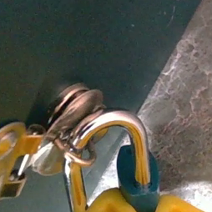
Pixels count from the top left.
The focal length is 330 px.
From the lens, pixel (30, 78) is about 2.1 inches away.
Measured from the camera, the closer of pixel (123, 52) and pixel (203, 75) is pixel (123, 52).
Measured point to point, the padlock seen at (132, 172) and pixel (167, 174) are 1.0 inches apart.
Measured from the camera, the padlock seen at (132, 172) is 3.5 inches away.
The z-distance from the camera to pixel (194, 103) is 3.9 inches.
In this image, the depth of pixel (53, 194) is roughly 3.6 inches.
